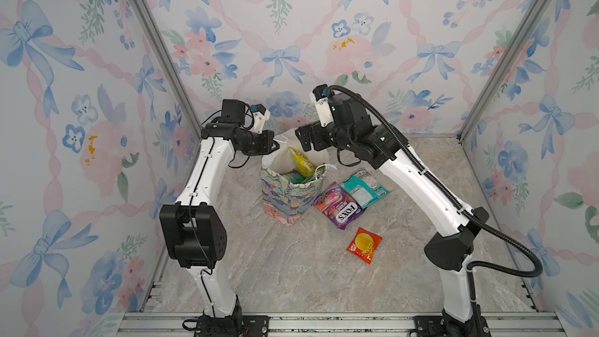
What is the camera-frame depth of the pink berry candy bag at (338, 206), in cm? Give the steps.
Edge pixels: (326, 217), (349, 194)
Real span ≈ 12.3 cm
Span in the image = √((349 - 326)² + (217 - 194)²) = 33 px
Focal length ≈ 270 px
Depth = focal length · real span / span in the image = 270 · 12.3 / 33 = 100.6 cm
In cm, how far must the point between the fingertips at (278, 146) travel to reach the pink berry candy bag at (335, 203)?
29.6
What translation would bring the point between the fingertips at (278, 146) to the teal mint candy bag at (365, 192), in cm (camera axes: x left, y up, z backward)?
-30.2, -16.3, -13.4
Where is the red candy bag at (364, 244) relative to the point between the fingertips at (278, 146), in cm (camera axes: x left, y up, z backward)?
-28.1, -32.2, -2.3
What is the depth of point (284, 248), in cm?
91.0
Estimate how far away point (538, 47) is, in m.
0.857
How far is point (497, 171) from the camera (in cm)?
104.5
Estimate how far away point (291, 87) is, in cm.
108.5
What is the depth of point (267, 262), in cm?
88.2
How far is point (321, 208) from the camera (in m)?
0.973
